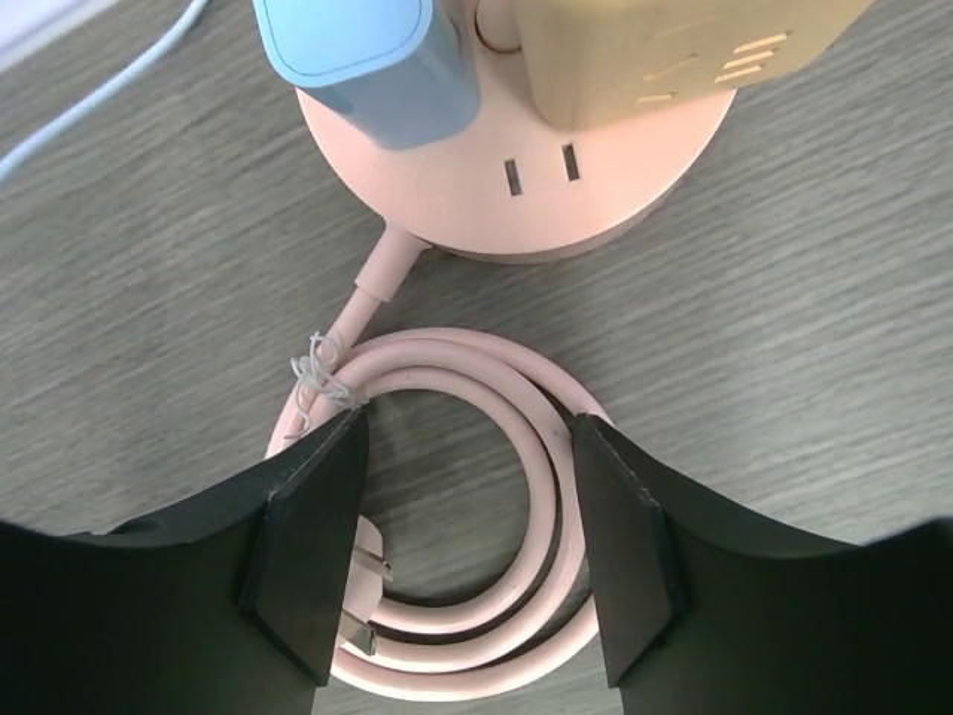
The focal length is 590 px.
Of the round pink plastic socket and the light-blue square plug, which is farther away from the fingertips on the gripper?
Answer: The light-blue square plug.
Where the tan block adapter seen at (670,51) currently is, that's where the light-blue square plug seen at (365,67) should go; what's the move in the camera's left/right, up/down and forward/back directions? In millimeters, please.
Answer: 47mm to the right / 3mm up / 1mm forward.
